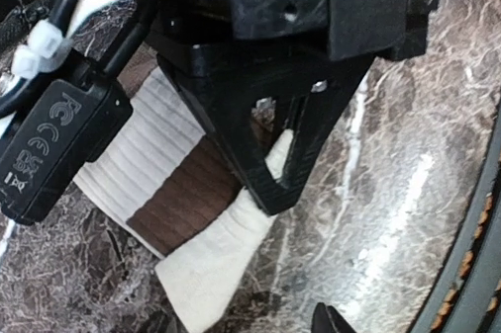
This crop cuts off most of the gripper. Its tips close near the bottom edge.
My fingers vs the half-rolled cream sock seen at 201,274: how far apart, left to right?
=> 1.7 cm left
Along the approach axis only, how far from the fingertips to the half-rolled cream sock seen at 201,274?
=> About 4.0 cm
